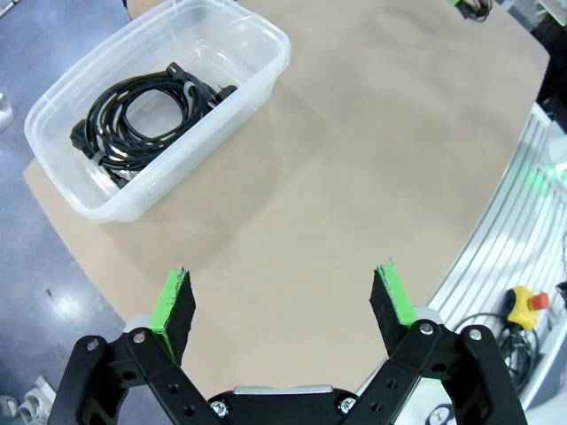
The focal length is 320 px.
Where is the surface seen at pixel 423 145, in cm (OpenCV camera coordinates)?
(22.9, -11.8, 48.3)

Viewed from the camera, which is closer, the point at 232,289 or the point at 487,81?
the point at 232,289

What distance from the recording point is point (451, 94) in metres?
0.519

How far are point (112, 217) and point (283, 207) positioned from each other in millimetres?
222

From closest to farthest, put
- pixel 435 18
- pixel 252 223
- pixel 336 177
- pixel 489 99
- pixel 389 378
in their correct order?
pixel 389 378 < pixel 252 223 < pixel 336 177 < pixel 489 99 < pixel 435 18

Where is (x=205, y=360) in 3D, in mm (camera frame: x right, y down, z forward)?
(-100, 183, 376)

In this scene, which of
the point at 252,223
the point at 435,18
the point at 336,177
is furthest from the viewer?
the point at 435,18

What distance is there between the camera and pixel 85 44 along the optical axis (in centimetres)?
149.7

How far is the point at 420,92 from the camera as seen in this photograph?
1.672 feet

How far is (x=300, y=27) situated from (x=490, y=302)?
68.6cm

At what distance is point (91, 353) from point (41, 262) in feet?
5.128

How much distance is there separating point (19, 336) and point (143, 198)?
1452 millimetres

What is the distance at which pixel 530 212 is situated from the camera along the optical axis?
0.652 m

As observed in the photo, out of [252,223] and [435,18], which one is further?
[435,18]

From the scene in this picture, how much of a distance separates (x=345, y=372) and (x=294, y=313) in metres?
0.107

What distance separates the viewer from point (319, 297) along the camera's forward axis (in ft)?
1.346

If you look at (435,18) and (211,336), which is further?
(435,18)

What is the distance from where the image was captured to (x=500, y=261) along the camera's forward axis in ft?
2.003

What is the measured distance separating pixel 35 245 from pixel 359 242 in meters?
1.516

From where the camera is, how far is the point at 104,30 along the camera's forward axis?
1531 mm

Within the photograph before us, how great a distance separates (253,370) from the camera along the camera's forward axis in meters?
0.379

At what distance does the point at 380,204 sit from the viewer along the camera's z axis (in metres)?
0.450

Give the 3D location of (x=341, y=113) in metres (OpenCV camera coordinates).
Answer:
(0.091, -0.162, 0.479)
